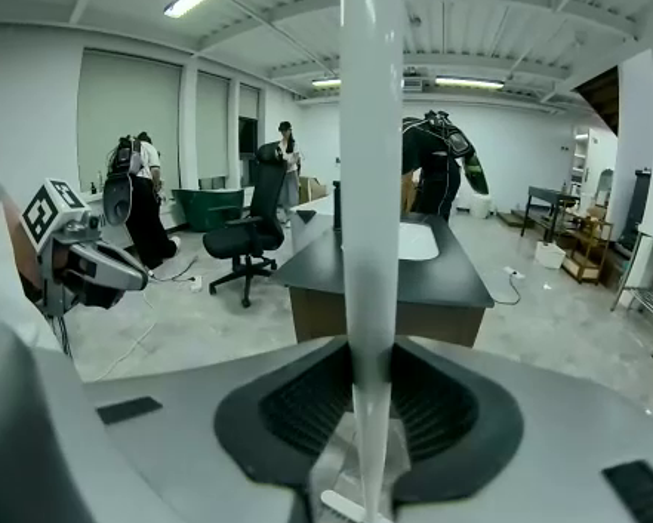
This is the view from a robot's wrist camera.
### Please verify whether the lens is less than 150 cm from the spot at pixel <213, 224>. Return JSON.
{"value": false}

